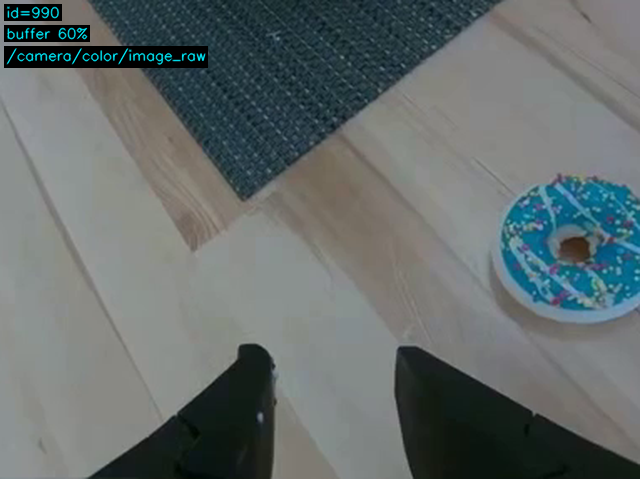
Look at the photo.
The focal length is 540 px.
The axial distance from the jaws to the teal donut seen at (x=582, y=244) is 3 inches.
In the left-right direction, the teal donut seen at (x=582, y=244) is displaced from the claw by 3 inches right.
